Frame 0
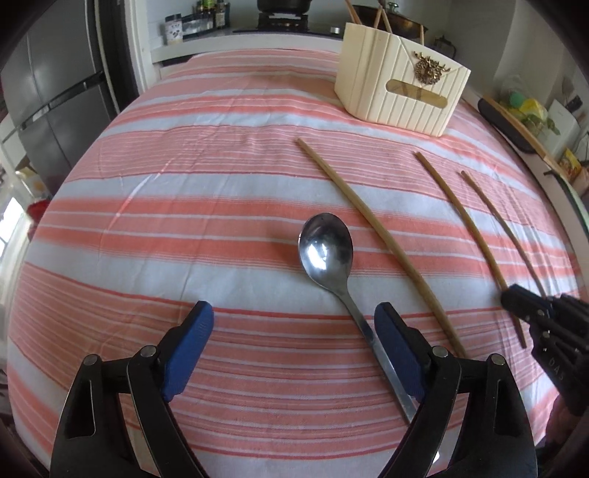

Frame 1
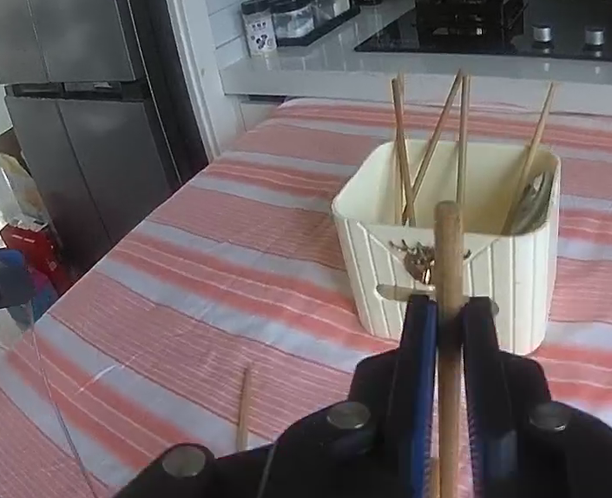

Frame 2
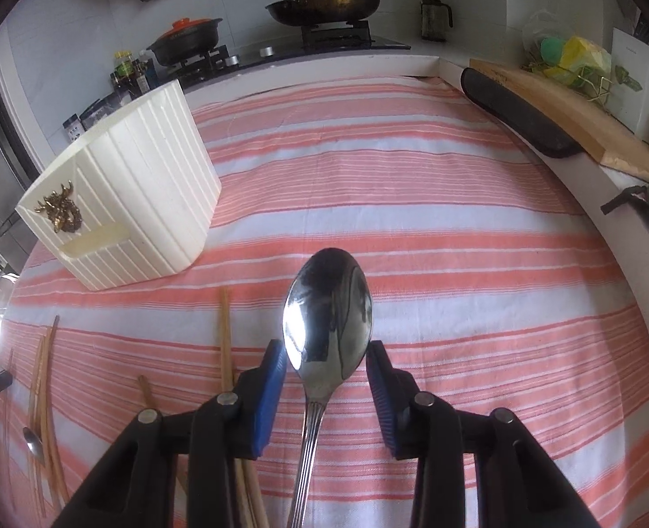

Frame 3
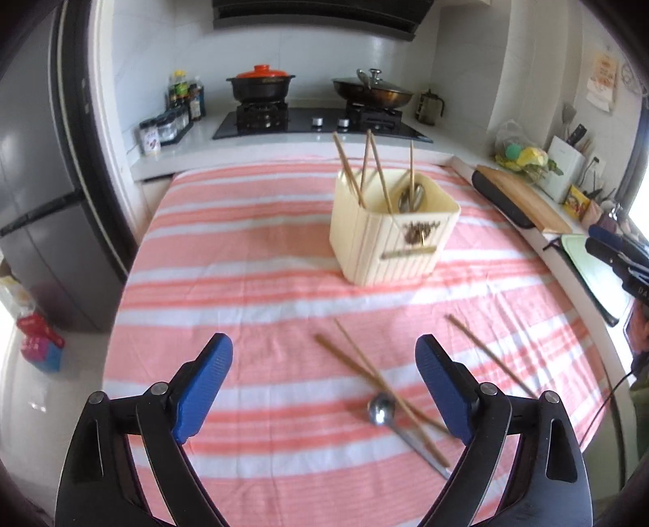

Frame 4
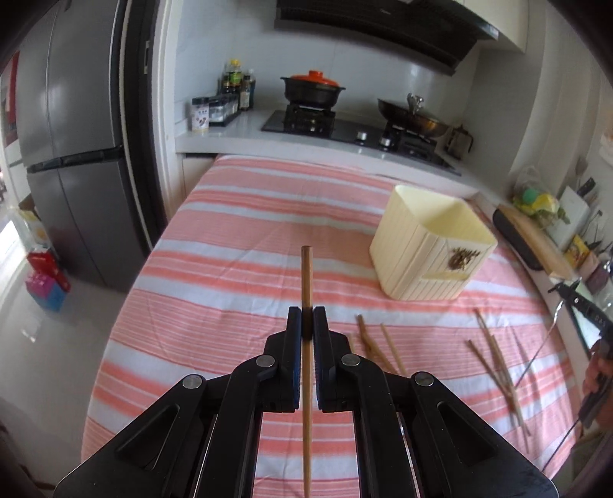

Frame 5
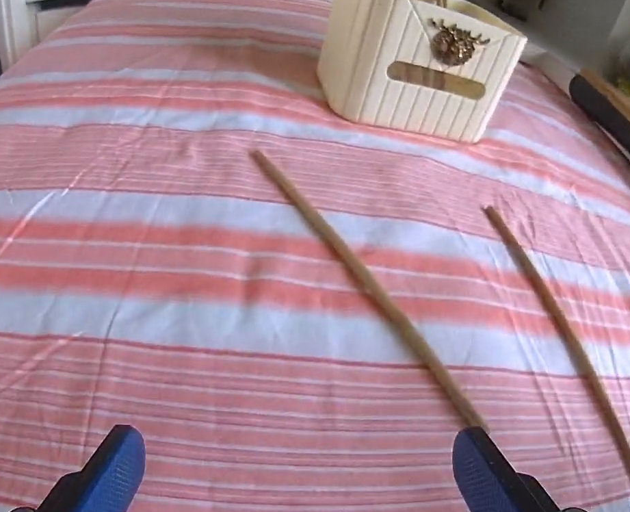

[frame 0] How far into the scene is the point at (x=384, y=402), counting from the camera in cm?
9.5 centimeters
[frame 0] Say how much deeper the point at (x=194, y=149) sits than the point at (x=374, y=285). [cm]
5.7 centimeters
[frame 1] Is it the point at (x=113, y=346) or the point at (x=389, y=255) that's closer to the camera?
The point at (x=389, y=255)
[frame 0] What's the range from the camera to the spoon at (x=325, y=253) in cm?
12.8 centimeters
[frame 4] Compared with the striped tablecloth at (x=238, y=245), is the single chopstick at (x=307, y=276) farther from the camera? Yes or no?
No
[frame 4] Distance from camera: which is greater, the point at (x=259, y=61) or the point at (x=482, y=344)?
The point at (x=259, y=61)
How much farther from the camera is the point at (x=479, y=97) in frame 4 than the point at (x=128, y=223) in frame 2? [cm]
63.9 centimeters
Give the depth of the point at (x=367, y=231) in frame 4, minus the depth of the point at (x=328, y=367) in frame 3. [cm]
16.4 centimeters
